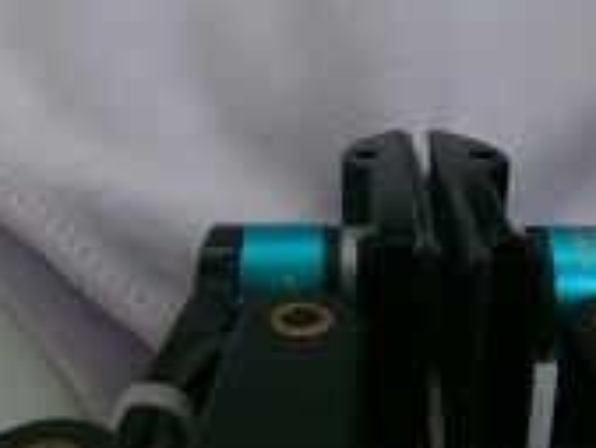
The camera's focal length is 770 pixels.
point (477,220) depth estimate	8 centimetres
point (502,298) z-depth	8 centimetres
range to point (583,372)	7 centimetres
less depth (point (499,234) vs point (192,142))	Point (499,234)
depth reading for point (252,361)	7 centimetres
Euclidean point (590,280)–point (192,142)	9 centimetres
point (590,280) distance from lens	8 centimetres
